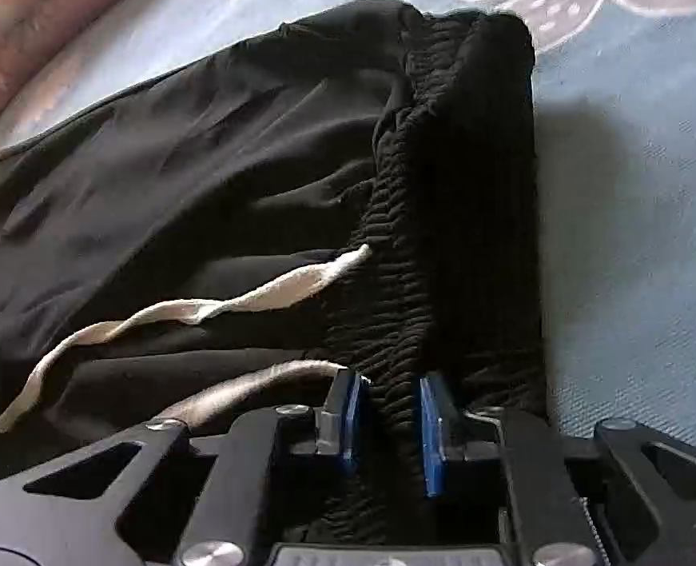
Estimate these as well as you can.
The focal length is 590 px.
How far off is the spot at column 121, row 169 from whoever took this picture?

Estimated at 38.8 cm.

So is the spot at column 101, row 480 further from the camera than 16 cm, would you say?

no

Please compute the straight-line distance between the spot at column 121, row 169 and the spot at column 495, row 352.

Looks like 32.6 cm.

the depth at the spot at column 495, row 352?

About 14.4 cm.

